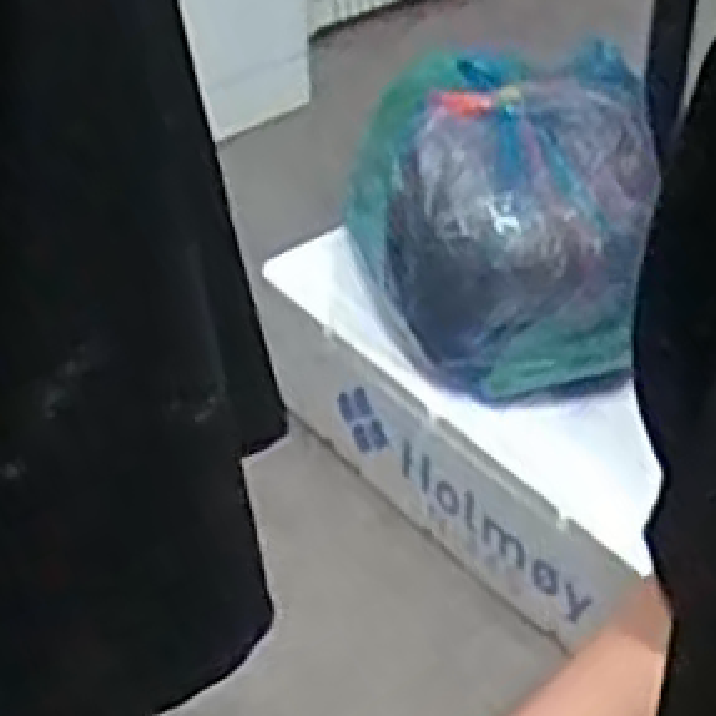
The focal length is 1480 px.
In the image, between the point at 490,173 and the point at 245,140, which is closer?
the point at 490,173

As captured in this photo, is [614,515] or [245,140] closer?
[614,515]

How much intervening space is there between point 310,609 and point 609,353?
472 mm

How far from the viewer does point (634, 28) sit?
1821 mm

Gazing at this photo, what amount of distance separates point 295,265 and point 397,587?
1.454 ft

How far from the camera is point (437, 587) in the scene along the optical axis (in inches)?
72.27

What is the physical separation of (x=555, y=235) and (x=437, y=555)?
449 millimetres

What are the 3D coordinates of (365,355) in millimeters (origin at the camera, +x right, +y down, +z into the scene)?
(9, -3, 1952)

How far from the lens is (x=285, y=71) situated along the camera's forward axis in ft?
8.904

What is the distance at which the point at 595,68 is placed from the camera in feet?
5.851

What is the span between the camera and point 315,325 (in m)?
1.924

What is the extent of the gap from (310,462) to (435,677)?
0.325 m

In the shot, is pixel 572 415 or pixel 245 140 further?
pixel 245 140

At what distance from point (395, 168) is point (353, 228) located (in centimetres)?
20.8

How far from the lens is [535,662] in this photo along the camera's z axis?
5.993 feet

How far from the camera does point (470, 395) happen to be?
176.1 cm

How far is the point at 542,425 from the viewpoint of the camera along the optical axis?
177.5cm

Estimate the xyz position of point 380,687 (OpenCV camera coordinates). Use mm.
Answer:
(26, 392, 1783)

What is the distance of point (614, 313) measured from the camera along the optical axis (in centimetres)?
174.4

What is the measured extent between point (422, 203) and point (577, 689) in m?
1.279

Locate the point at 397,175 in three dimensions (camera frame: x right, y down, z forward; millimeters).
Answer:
(46, -215, 1760)
